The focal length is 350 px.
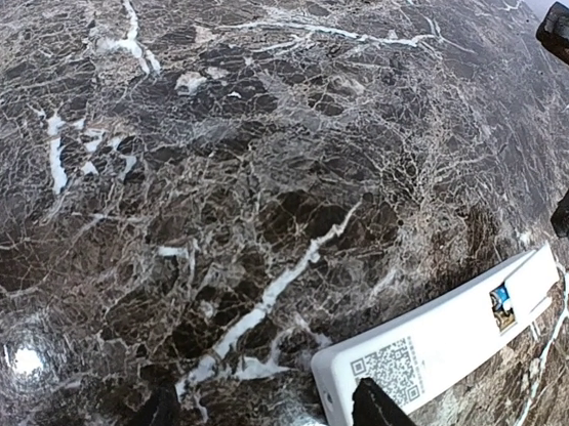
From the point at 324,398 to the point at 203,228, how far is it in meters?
0.08

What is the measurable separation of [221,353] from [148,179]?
7.4 centimetres

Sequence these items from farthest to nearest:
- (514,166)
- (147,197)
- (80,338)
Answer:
(514,166) → (147,197) → (80,338)

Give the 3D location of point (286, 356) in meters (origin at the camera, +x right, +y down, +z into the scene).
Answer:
(0.001, 0.055, 0.128)

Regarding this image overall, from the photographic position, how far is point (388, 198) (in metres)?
0.17

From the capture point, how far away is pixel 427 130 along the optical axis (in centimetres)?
19.7

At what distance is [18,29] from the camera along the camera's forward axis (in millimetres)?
136

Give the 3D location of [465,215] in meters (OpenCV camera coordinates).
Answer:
(0.104, 0.001, 0.184)

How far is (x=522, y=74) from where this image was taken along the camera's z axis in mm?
289

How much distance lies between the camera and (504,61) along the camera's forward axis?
0.929 ft

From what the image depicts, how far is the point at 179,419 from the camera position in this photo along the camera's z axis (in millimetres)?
107

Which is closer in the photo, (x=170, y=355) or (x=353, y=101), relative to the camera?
(x=170, y=355)

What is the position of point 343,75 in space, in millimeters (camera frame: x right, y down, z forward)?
(35, -79, 190)

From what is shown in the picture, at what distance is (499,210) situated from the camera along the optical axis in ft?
0.65

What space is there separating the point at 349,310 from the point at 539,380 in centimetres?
15.3

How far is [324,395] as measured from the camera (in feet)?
0.39

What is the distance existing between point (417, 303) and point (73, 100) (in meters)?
0.18

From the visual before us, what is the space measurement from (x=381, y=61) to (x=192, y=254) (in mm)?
169

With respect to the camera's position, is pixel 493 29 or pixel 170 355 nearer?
pixel 170 355

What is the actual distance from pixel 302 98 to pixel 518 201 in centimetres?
16.5

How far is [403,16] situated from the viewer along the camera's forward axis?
241mm

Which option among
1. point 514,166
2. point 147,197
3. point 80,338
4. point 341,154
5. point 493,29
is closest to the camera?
point 80,338
